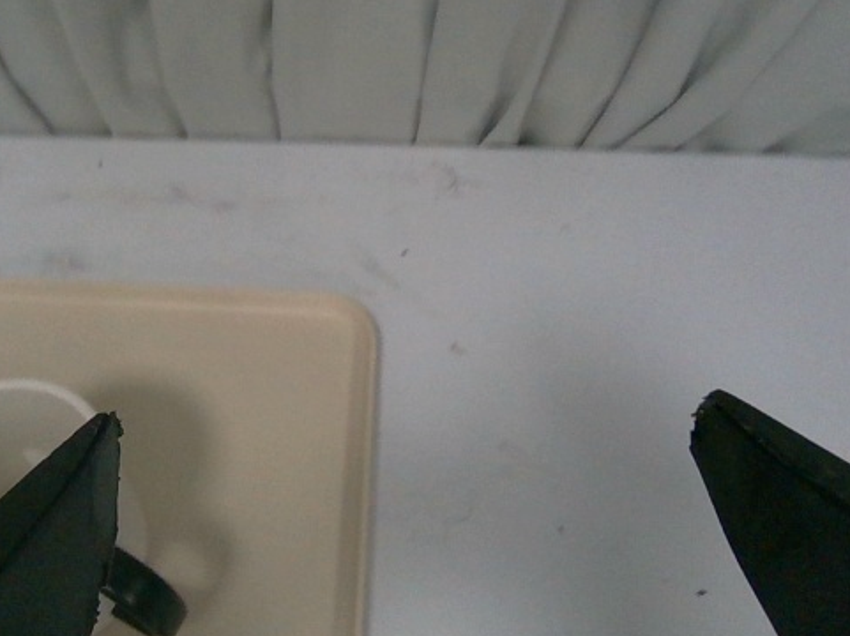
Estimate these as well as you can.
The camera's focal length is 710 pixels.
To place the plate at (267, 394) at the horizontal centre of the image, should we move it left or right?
right

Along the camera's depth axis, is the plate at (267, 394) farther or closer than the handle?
farther

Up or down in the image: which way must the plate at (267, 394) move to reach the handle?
down

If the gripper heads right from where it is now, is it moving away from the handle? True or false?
true

